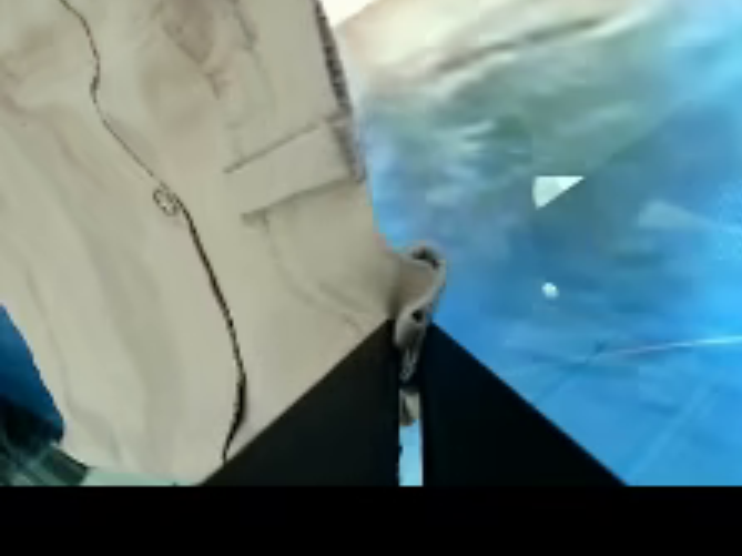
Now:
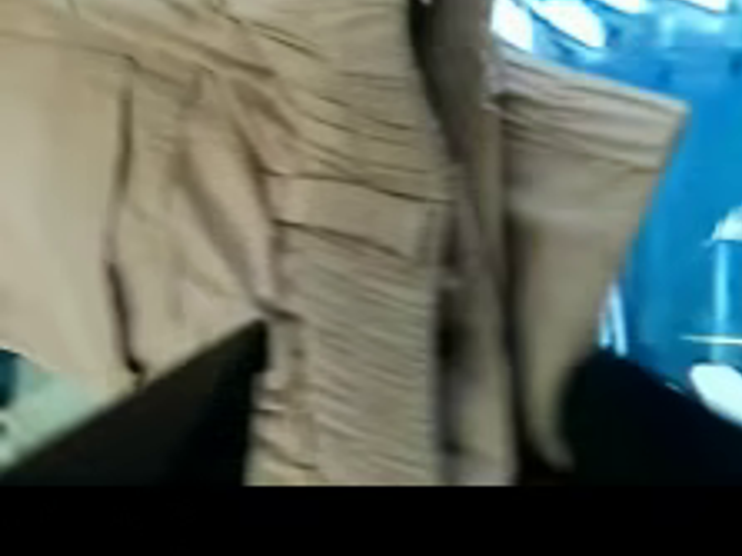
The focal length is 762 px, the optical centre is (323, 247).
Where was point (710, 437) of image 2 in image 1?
on the gripper
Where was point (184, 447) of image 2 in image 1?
on the gripper
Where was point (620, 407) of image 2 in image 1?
on the gripper
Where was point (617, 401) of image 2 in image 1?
on the gripper
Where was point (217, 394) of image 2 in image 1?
on the gripper
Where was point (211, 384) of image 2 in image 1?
on the gripper
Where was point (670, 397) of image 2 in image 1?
on the gripper
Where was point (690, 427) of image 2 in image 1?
on the gripper
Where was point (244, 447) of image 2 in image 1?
on the gripper
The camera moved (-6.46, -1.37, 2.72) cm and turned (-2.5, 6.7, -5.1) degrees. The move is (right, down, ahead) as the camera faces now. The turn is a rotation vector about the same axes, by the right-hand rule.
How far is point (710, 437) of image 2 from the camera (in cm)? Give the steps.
Same point in image 1: it moves with the camera, so can't triangulate
Depth ≈ 11.0 cm
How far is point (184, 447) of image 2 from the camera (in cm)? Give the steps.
Same point in image 1: it moves with the camera, so can't triangulate
Depth ≈ 11.7 cm
